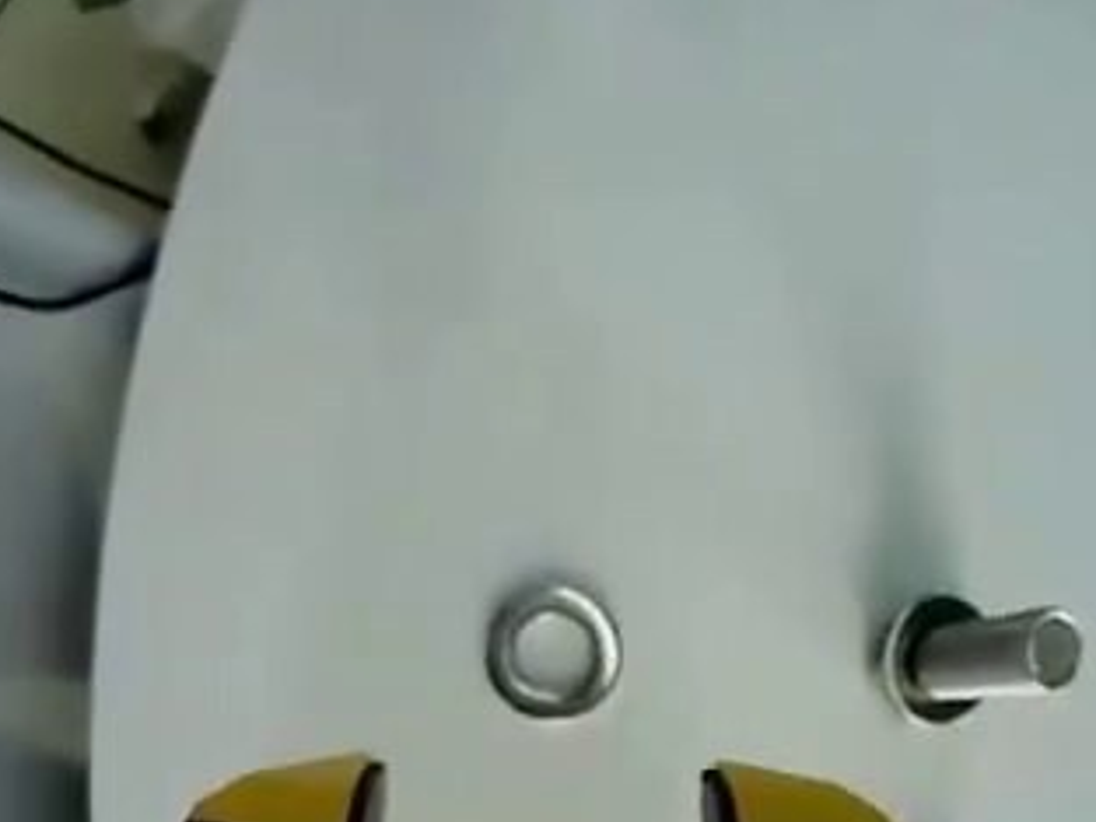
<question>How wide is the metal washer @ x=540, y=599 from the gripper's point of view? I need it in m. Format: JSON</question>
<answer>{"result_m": 0.035}</answer>
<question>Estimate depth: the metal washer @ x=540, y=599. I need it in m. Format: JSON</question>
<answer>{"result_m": 0.192}</answer>
